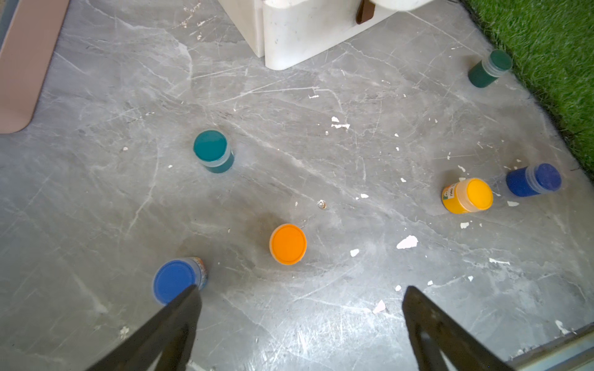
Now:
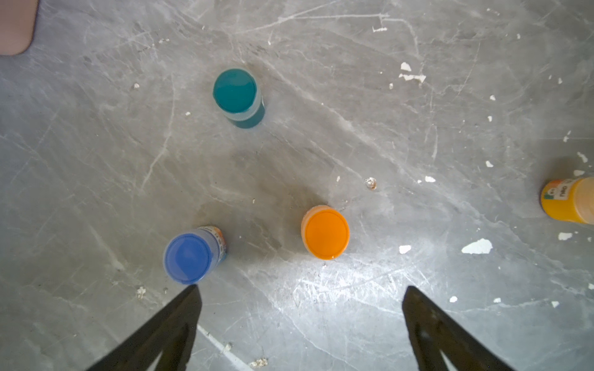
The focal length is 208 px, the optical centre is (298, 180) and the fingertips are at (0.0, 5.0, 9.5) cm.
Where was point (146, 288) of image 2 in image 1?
[129, 327]
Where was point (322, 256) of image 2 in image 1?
[287, 262]
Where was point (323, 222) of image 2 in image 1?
[285, 235]
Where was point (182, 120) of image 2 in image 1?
[165, 172]
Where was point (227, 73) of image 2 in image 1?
[204, 133]
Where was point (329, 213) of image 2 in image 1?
[289, 227]
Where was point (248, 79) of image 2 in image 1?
[220, 136]
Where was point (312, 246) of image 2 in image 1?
[278, 255]
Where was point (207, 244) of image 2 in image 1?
[191, 267]
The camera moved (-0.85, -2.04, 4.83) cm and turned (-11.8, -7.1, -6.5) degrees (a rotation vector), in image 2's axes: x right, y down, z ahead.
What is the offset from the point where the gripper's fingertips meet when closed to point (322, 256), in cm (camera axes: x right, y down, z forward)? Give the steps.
In image 1: (287, 262)
Lens distortion: small
Corrected for the turn = (287, 262) rotated by (11.8, 7.1, 6.5) degrees = (306, 215)
Disparity in y = 215 - 256 = -41 px
Pixels from centre = 215 - 180 = 35 px
Depth = (focal length · move down - pixels from centre · move ahead) / disparity = (208 · (-2.04) - 35 · 4.83) / (-41) = (-424.32 - 169.05) / (-41) = -593.37 / (-41) = 14.5 cm
Right of the camera ≈ 1.7 cm
Down from the camera ≈ 5.0 cm
From the fingertips = (right, down, depth) - fingertips = (1.7, 5.0, 14.5) - (0.0, 5.0, 9.5) = (1.7, 0.0, 5.0) cm
Between the fingers? no
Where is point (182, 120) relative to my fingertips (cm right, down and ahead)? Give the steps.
In image 1: (165, 172)
Lens distortion: small
Corrected for the turn = (165, 172) rotated by (11.8, 7.1, 6.5) degrees = (199, 117)
Disparity in x = 199 - 182 = 17 px
Pixels from centre = 199 - 298 = -99 px
Depth = (focal length · move right - pixels from centre · move ahead) / disparity = (208 · (-0.85) - (-99) · 4.83) / 17 = (-176.8 - (-478.17)) / 17 = 301.37 / 17 = 17.7 cm
Right of the camera ≈ -10.0 cm
Down from the camera ≈ -4.8 cm
From the fingertips = (right, down, depth) - fingertips = (-10.0, -4.8, 17.7) - (0.0, 5.0, 9.5) = (-10.0, -9.8, 8.2) cm
Between the fingers? no
